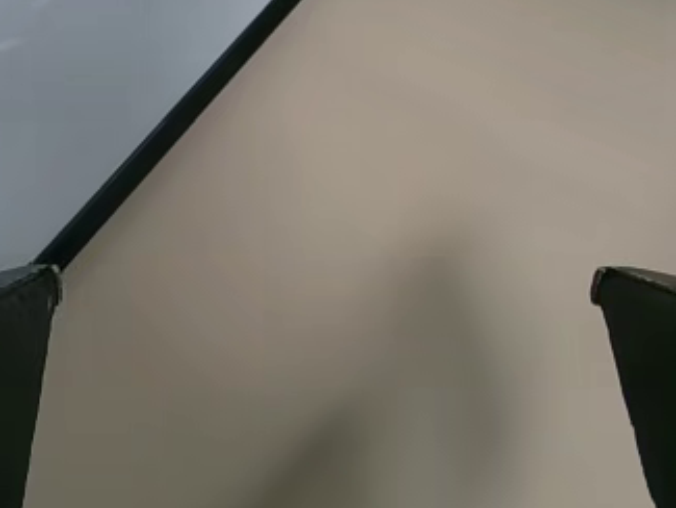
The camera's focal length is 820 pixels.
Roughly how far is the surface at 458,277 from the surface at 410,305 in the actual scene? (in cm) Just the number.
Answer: 1.2
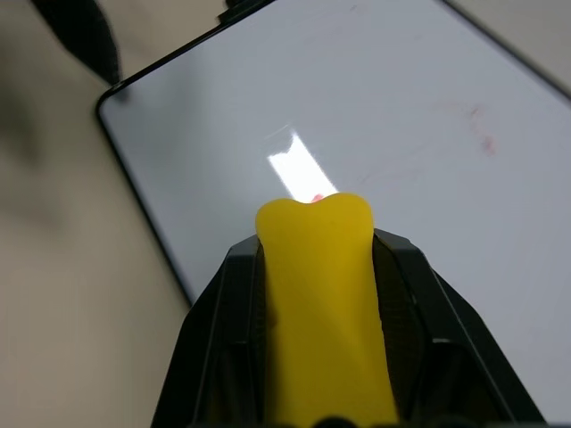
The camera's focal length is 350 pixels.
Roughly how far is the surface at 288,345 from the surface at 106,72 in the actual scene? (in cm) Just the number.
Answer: 13.3
